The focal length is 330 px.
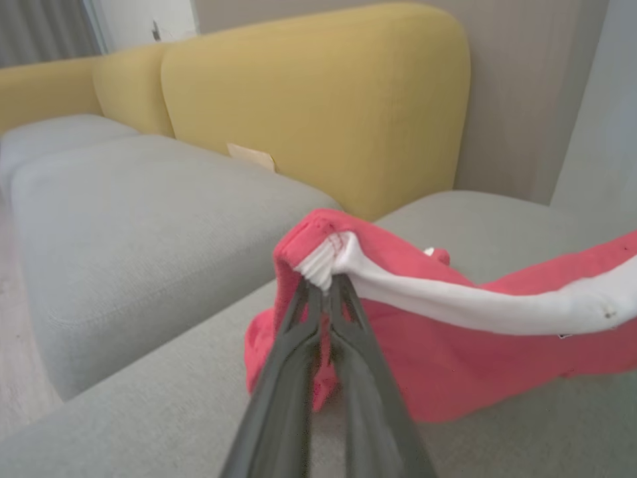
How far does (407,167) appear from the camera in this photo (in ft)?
2.199

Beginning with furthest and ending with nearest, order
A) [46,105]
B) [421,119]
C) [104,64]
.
[46,105]
[104,64]
[421,119]

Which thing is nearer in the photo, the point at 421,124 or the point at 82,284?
the point at 82,284

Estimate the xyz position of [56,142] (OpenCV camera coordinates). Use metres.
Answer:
(-1.124, -0.416, 1.390)

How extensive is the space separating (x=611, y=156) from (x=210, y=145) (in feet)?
3.937

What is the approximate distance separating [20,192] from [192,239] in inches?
28.53

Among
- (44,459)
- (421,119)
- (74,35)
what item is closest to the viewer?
(44,459)

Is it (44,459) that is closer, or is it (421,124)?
(44,459)

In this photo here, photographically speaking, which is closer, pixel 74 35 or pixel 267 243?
pixel 267 243

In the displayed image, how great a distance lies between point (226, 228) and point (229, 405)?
0.367 meters

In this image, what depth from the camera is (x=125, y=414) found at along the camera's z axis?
25.1cm

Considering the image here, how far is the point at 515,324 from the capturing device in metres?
0.110

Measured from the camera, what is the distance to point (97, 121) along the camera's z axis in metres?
1.782

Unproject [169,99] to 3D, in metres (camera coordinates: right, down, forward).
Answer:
(-0.591, -0.555, 1.307)

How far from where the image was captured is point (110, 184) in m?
0.768

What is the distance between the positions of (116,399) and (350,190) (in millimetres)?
571

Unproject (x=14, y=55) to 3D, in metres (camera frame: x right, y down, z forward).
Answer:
(-2.355, -1.429, 2.471)

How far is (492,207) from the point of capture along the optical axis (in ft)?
1.742

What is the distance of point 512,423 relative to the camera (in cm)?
21.3

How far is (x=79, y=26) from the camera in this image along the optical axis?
2684 mm

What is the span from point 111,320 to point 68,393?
0.122m

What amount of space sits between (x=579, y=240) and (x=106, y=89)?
232.4 cm

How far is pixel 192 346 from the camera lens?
317mm
